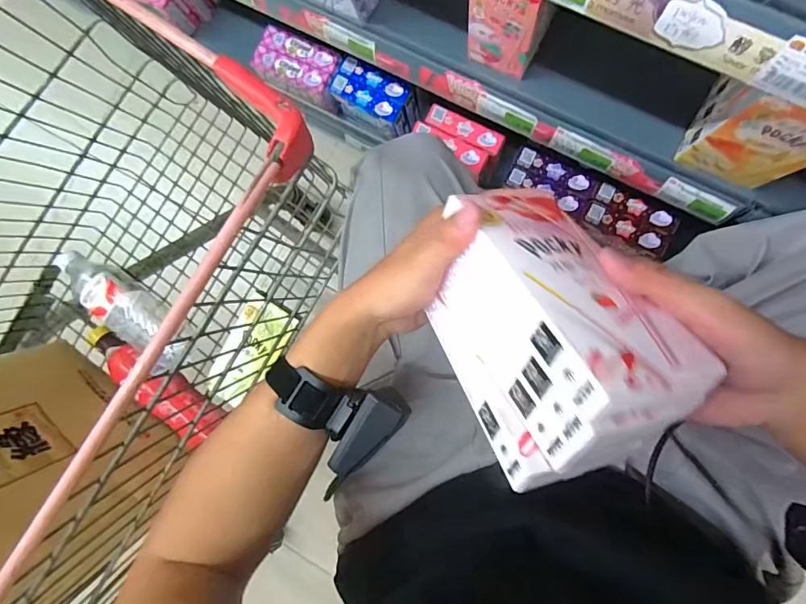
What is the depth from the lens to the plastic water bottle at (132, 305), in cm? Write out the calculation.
Edges: (60, 253), (180, 363)
True size across the line of sight ~ 22.3 cm
Size in pixels = sqrt((180 - 60)**2 + (363 - 253)**2) = 163 px
Focal length ~ 450 px
Depth = focal length * true size / size in pixels = 450 * 22.3 / 163 = 61.6 cm
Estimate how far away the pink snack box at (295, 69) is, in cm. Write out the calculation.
Edges: (251, 63), (333, 99)
True size across the line of sight ~ 16.4 cm
Size in pixels = sqrt((333 - 251)**2 + (99 - 63)**2) = 90 px
Depth = focal length * true size / size in pixels = 450 * 16.4 / 90 = 82.0 cm
